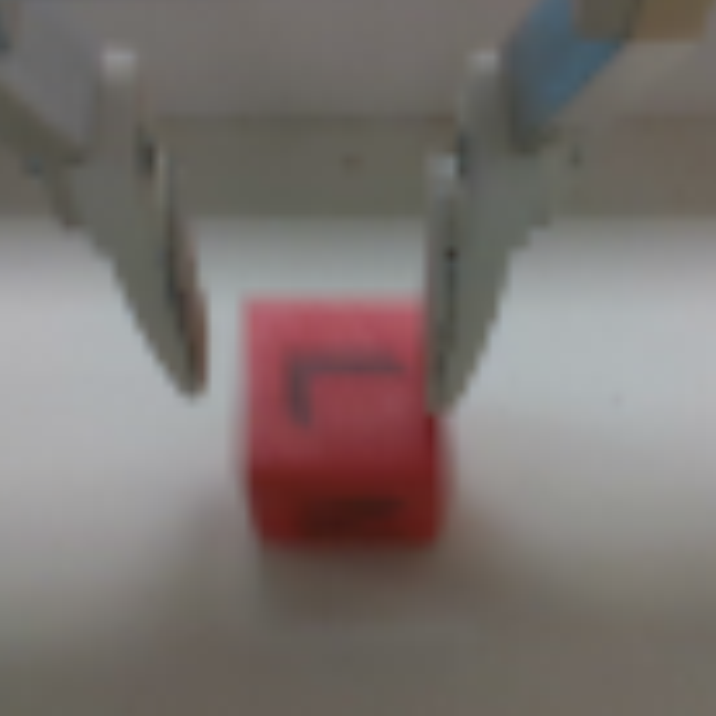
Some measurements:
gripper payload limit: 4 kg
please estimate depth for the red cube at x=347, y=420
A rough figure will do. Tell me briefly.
185 mm.
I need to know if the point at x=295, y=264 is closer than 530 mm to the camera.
Yes
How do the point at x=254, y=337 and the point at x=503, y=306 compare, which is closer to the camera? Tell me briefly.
The point at x=254, y=337 is nearer.
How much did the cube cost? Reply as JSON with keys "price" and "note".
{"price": null, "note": "can't tell from the photo"}
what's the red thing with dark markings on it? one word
cube
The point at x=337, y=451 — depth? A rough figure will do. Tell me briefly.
Roughly 184 mm.
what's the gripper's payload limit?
4 kg
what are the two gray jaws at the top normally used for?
gripping and picking up objects
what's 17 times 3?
51
